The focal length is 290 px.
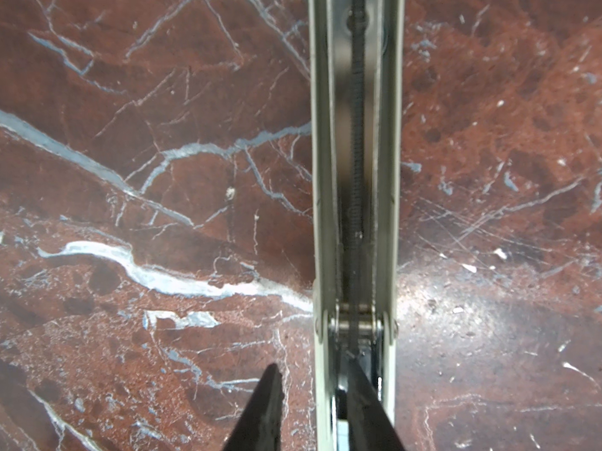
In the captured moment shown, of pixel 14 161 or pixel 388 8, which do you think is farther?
pixel 14 161

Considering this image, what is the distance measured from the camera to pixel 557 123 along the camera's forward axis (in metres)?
0.09

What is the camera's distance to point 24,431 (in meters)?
0.18

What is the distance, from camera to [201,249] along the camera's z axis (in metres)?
0.12

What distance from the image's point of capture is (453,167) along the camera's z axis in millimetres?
96

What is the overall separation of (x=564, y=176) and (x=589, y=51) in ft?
0.11

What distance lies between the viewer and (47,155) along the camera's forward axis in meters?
0.12

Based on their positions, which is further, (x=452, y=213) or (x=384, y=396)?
(x=384, y=396)

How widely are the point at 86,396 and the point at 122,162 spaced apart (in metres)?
0.13

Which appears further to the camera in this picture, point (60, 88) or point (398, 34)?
point (60, 88)

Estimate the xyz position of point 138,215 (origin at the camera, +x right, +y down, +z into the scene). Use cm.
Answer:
(-6.7, -0.4, 12.1)

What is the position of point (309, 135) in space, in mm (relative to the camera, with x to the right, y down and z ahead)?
(3, -30, 100)

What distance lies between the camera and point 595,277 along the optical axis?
9.9cm

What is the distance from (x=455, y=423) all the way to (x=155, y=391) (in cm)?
14.5

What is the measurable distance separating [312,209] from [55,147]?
10.6 cm

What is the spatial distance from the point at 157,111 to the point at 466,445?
18.6cm

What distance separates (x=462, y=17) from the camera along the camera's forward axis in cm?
8.3

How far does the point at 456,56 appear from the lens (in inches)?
3.38

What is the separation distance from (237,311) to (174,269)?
0.03 metres

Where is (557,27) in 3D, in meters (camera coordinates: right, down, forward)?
(0.075, -0.054, 0.079)

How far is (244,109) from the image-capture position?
0.10 meters
